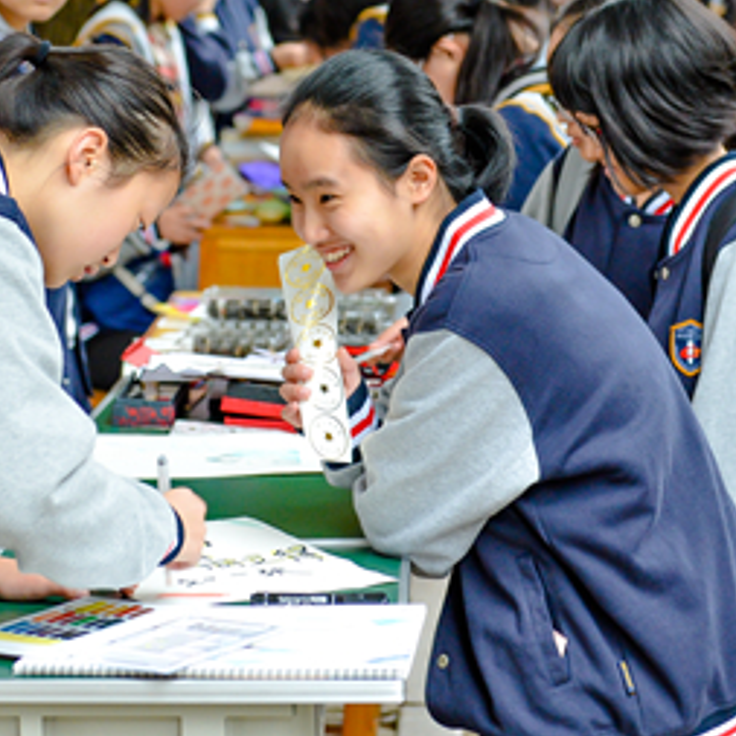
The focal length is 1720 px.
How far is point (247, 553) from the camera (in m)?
2.430
